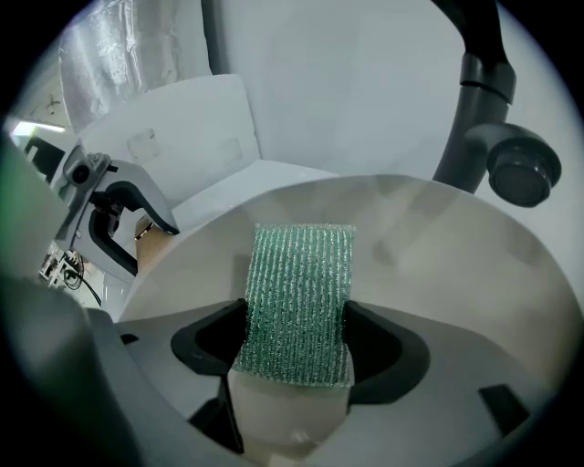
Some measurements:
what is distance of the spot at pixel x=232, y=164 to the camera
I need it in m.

0.295 metres.

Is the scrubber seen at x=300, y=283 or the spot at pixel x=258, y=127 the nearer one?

The scrubber seen at x=300, y=283.

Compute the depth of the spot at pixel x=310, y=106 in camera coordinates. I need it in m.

0.204 metres.

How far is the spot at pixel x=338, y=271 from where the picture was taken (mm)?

88 millimetres.

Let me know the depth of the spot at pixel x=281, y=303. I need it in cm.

8.2 centimetres.

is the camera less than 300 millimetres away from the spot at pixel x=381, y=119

Yes.

